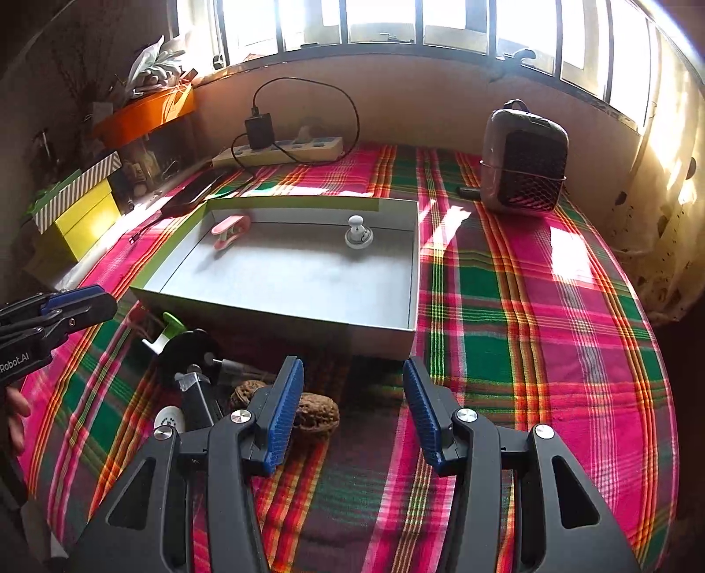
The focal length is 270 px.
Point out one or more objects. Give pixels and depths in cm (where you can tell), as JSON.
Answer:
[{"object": "pink clip", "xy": [230, 229], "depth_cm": 25.8}, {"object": "green disc", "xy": [173, 324], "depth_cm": 16.7}, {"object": "shallow grey box", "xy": [414, 282]}, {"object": "power strip", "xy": [282, 150], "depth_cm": 41.2}, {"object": "plaid cloth", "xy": [529, 335], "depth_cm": 17.4}, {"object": "small heater", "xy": [522, 165], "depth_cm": 23.4}]

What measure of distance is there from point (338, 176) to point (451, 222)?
18.3cm

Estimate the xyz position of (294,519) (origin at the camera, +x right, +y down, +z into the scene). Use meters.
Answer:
(-0.030, 0.120, 0.106)

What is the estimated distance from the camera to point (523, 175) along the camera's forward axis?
240 mm

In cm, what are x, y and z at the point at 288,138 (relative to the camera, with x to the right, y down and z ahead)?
(-13.7, -34.5, 51.3)

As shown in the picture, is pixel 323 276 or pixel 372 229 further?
pixel 372 229

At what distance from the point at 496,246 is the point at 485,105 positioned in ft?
1.122

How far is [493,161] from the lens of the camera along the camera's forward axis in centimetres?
24.9

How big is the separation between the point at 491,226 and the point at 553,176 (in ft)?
0.357

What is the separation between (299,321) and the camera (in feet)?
0.517

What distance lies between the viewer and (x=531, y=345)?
169 mm

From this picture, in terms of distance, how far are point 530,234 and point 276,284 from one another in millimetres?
287

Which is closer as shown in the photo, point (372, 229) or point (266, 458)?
point (266, 458)

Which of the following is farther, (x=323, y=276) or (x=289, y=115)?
(x=289, y=115)

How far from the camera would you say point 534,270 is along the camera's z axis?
223 millimetres

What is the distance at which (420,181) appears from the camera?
0.354 meters

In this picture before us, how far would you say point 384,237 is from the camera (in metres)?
0.256

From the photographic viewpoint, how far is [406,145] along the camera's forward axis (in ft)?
1.557
